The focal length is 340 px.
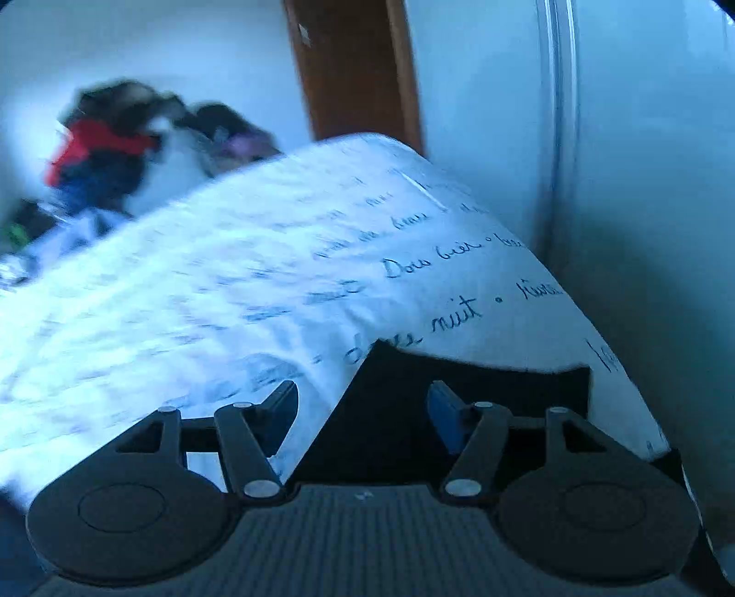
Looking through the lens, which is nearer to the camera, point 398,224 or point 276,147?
point 398,224

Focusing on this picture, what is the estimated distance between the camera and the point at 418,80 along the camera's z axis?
3.552 ft

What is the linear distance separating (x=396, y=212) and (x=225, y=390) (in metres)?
0.235

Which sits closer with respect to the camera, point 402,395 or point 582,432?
point 582,432

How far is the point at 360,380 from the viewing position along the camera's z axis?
0.183 metres

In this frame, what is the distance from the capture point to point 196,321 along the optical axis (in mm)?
285

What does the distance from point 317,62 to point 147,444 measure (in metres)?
2.440

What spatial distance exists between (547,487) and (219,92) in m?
2.522

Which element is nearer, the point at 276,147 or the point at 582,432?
the point at 582,432

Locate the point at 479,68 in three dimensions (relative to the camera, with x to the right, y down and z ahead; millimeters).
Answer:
(301, -631, 698)

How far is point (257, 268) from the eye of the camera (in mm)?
327

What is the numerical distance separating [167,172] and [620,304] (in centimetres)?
205.9

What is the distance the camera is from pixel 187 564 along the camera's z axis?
3.4 cm

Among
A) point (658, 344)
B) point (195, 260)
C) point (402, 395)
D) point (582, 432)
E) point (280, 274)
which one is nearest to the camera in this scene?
point (582, 432)

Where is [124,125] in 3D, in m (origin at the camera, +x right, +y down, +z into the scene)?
(-1.359, -1.038, 1.368)

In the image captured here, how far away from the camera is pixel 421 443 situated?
0.500 ft

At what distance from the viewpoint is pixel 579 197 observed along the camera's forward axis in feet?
1.848

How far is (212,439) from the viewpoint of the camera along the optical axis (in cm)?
8.0

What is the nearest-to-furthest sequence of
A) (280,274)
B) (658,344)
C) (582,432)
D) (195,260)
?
(582,432) < (280,274) < (195,260) < (658,344)

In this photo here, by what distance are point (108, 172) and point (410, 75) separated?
1554mm

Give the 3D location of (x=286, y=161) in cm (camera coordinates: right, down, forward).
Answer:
(-13.9, -26.3, 56.1)

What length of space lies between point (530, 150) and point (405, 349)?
0.693 m

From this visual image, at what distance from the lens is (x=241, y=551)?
0.039 meters
